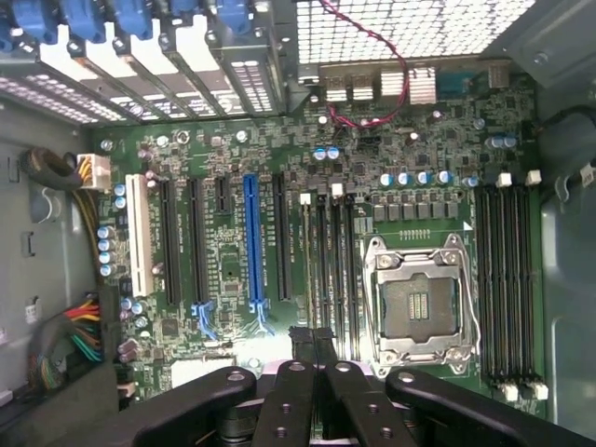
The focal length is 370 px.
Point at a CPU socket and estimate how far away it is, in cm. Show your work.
Position in the image: (421, 317)
Endpoints: (419, 249), (423, 364)
Size in the image = √((423 − 419)² + (364 − 249)²) = 115 px
Actual size ≈ 8.3 cm
Depth = focal length × actual size / size in the image = 370 × 8.3 / 115 = 26.7 cm
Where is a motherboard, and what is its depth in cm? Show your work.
Position in the image: (249, 230)
Endpoints: (102, 265), (540, 245)
Size in the image = √((540 − 102)² + (265 − 245)²) = 438 px
Actual size ≈ 31.6 cm
Depth = focal length × actual size / size in the image = 370 × 31.6 / 438 = 26.7 cm
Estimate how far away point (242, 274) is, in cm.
27.0
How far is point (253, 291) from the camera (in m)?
0.260
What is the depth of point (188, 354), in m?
0.272
